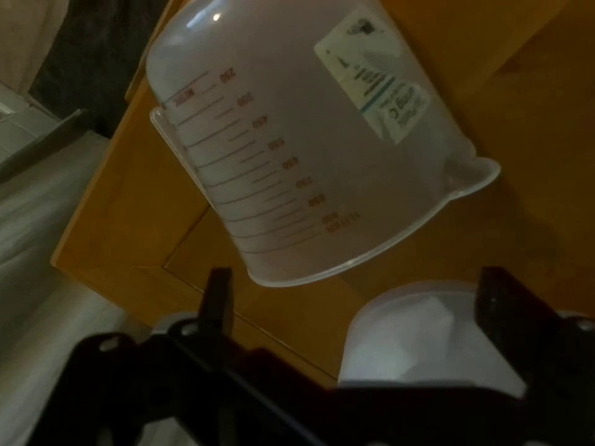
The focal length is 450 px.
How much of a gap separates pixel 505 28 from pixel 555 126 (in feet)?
0.22

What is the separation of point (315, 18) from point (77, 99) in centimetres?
133.1

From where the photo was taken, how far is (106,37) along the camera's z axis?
1184 millimetres

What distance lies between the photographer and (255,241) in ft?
0.70

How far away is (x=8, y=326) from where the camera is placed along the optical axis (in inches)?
31.49

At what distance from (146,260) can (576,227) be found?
0.33 metres

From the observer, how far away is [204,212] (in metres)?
0.35

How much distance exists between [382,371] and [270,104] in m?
0.22

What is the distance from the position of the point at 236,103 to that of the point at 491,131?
180 millimetres

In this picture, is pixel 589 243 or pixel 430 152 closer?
pixel 430 152

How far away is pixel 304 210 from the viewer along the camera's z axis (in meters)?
0.19

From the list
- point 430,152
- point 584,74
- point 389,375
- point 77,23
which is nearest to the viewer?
point 430,152

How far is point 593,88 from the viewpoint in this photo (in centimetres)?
26.4

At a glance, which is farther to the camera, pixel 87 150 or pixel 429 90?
pixel 87 150

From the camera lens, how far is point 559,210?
31.2 cm

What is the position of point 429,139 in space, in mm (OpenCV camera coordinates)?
(56, -36, 198)

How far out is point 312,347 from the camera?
1.395 ft

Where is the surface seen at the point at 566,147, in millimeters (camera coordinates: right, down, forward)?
(162, -46, 286)

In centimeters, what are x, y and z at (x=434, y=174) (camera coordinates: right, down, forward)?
(5.8, -2.1, 19.8)

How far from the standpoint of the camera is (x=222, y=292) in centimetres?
13.5

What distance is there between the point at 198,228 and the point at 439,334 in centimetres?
19.7

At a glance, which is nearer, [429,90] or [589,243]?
[429,90]

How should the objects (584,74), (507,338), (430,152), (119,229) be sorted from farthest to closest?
(119,229)
(584,74)
(430,152)
(507,338)
